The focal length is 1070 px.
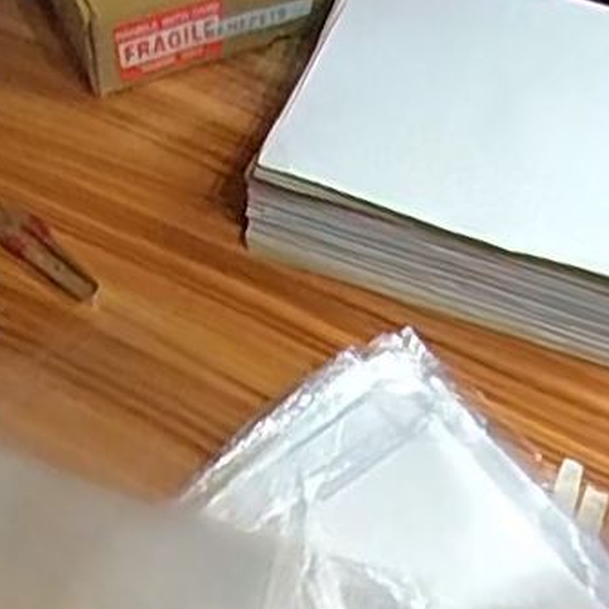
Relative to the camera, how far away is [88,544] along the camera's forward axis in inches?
20.01

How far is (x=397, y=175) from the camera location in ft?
1.950

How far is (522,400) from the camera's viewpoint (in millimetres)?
600

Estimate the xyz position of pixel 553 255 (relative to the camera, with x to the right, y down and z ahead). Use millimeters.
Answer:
(131, -26, 571)

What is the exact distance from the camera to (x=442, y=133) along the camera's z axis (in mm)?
614

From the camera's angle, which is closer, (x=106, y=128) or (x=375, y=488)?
(x=375, y=488)

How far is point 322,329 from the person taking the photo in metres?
0.622

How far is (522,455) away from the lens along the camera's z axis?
0.580 m

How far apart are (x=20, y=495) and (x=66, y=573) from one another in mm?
45

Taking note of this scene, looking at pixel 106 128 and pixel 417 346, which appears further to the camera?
pixel 106 128

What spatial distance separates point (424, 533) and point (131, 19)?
367 millimetres

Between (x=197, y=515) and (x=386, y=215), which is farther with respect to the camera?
(x=386, y=215)

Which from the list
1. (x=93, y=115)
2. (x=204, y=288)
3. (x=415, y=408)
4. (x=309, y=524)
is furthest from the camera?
(x=93, y=115)

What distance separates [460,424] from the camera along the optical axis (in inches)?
22.70

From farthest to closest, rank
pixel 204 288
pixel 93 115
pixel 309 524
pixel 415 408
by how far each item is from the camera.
pixel 93 115 → pixel 204 288 → pixel 415 408 → pixel 309 524

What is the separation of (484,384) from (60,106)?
331 millimetres

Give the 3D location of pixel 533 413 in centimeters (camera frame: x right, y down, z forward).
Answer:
(12.5, 5.9, 59.8)

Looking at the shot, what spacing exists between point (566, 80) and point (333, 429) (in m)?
0.254

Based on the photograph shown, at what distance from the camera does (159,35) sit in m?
0.683

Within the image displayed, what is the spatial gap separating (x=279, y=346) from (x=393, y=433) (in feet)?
0.301

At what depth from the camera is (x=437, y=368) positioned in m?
0.592

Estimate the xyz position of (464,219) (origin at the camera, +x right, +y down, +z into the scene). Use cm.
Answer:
(8.6, -4.6, 58.1)

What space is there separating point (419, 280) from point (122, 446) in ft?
0.630
